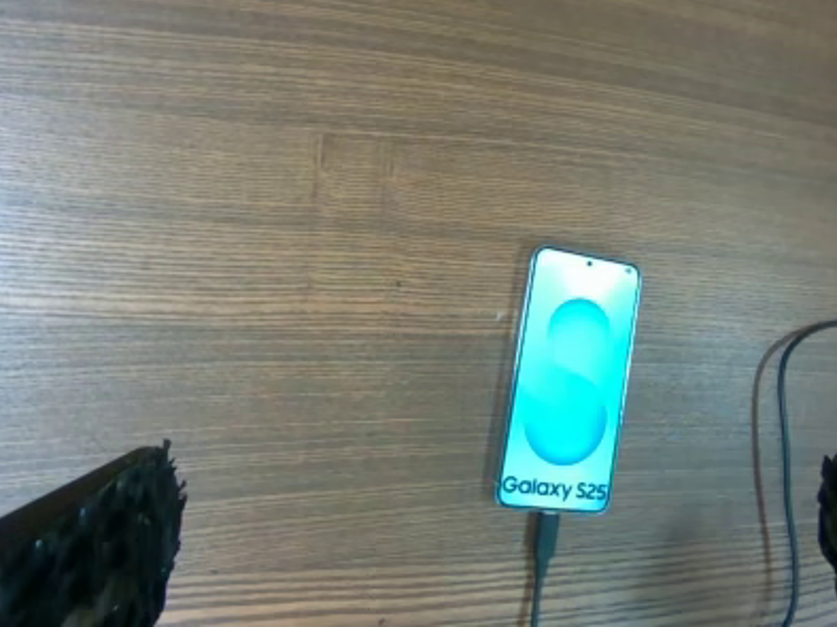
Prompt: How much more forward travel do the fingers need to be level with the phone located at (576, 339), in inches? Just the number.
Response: 10.3

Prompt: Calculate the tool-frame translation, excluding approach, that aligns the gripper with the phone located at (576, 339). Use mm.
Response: 36 right, 150 down

